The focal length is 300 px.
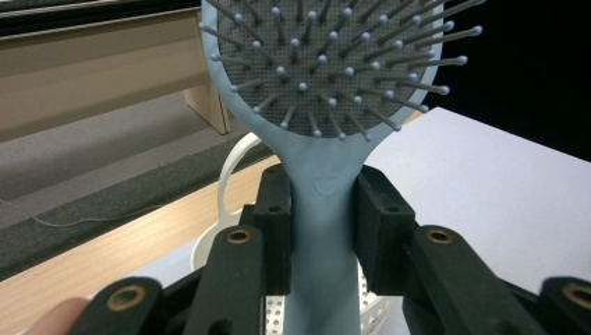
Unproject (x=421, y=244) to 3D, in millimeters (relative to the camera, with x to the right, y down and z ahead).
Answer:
(28, 17, 68)

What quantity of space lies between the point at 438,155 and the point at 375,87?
1.348 ft

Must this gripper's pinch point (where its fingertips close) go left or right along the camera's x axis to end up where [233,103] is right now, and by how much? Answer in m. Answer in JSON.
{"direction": "left", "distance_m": 0.027}

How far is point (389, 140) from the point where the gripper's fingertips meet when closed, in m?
0.398

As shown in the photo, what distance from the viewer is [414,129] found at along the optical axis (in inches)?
19.89

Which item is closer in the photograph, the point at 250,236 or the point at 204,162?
the point at 250,236

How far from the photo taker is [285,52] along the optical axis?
80 mm

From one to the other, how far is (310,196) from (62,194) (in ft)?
5.899

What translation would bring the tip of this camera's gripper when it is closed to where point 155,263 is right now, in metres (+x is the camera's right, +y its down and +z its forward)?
(-0.157, 0.092, 0.203)

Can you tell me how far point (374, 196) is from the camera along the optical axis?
8.3 cm

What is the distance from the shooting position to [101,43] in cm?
130.7

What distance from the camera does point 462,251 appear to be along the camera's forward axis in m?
0.065

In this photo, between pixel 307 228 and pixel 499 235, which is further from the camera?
pixel 499 235

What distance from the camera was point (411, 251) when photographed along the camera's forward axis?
0.072m

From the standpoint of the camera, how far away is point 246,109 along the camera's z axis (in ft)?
0.280

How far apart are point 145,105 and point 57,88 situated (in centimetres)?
95.3

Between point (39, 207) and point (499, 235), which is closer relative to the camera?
point (499, 235)

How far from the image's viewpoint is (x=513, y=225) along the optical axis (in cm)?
34.3

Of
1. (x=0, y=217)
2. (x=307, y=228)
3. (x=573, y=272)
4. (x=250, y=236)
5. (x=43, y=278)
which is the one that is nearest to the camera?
(x=250, y=236)

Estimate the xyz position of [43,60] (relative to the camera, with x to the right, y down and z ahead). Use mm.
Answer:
(-1031, -439, 1228)

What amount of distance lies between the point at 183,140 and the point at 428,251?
76.19 inches

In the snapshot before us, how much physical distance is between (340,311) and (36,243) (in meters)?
1.590

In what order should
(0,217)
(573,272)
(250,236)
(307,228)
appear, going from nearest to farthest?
(250,236) → (307,228) → (573,272) → (0,217)

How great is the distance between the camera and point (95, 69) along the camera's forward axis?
4.398 feet

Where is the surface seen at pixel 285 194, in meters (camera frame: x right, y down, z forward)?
(-0.003, 0.008, 0.086)

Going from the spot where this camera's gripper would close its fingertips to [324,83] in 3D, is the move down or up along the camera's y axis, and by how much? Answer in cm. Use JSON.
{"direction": "up", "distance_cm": 3.0}

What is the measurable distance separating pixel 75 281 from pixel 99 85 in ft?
4.411
